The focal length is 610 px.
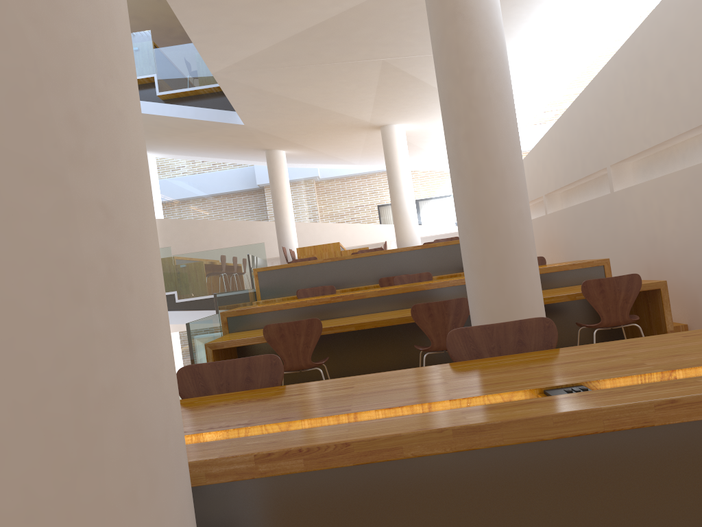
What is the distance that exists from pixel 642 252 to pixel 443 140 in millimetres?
6905

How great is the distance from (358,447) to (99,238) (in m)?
0.63

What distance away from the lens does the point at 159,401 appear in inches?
35.9

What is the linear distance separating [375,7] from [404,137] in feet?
16.5

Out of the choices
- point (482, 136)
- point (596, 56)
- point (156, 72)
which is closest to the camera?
point (482, 136)

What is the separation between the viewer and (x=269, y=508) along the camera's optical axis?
120cm

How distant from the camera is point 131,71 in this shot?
986mm

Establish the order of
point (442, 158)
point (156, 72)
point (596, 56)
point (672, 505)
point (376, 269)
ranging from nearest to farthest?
point (672, 505) → point (596, 56) → point (376, 269) → point (156, 72) → point (442, 158)

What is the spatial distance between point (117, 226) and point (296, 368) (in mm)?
3193

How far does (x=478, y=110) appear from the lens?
3.41m

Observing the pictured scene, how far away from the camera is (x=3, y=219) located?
0.77 m

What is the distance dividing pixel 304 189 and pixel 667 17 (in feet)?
36.6

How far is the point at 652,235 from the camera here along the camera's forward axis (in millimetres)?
5230

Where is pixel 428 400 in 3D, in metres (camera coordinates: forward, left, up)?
(1.44, -0.18, -0.32)

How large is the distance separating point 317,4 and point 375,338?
9.98 ft

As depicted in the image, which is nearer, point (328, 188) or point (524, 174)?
point (524, 174)

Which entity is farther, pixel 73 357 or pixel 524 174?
pixel 524 174

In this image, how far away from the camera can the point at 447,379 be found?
1.67m

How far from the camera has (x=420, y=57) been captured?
713 centimetres

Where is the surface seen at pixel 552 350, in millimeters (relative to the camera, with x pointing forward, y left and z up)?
(1890, -628, -272)

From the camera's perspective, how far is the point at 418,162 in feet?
47.1

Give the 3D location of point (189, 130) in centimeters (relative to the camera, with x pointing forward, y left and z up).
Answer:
(1145, 304, 251)

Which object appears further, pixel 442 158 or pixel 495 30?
pixel 442 158
